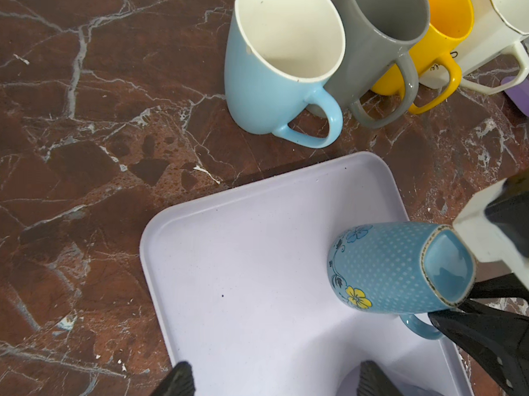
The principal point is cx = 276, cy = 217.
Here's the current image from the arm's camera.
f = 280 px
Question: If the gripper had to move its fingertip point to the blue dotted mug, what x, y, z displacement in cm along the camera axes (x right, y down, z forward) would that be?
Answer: (8.7, -1.6, 12.0)

